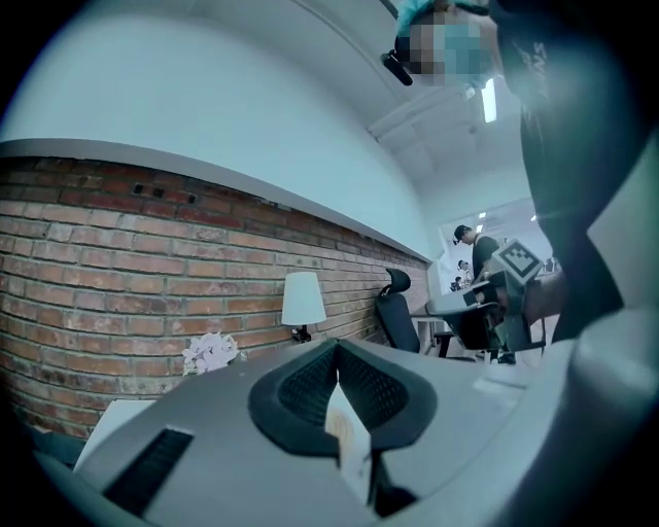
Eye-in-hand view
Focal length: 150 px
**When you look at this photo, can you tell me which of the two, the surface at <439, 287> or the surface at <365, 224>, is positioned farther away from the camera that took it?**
The surface at <439, 287>

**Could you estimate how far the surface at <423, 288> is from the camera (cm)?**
212 cm

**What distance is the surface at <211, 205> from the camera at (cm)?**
45 cm

